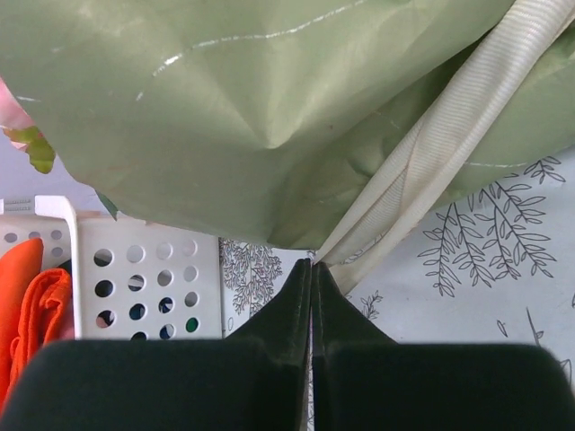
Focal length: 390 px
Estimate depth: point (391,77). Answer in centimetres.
8 centimetres.
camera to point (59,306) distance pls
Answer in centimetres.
22 centimetres.
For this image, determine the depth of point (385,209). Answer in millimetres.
121 millimetres.
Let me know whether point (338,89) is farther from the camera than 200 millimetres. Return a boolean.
False
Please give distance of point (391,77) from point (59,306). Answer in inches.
8 inches.
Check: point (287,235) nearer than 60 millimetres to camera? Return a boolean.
False
